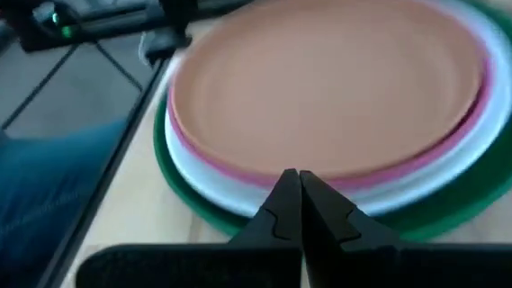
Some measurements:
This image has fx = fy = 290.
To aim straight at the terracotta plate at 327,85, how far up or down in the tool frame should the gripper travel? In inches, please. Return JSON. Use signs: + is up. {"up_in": 0.7}
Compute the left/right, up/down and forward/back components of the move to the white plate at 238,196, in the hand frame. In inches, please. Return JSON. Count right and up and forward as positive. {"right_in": -1.2, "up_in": -1.2, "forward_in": 1.5}
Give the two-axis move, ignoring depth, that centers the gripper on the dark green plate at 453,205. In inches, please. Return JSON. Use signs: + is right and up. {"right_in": 2.9, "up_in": -0.9}
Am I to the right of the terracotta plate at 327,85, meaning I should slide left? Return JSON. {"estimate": false}
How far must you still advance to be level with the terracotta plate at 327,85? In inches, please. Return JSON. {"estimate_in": 4.3}
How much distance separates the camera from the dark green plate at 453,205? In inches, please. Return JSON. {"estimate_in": 5.4}
